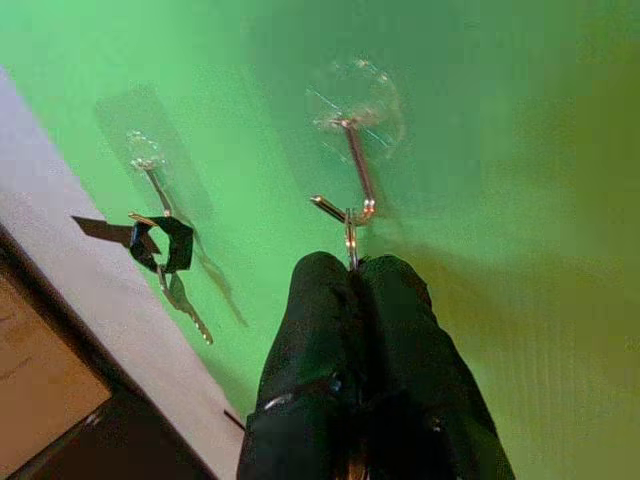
From the lens, the spot at 250,157 is about 5 inches away.
From the lens, the spot at 225,242 is about 6 inches away.
From the lens, the spot at 403,266 is about 4 inches away.
From the lens, the spot at 519,402 is about 5 inches away.
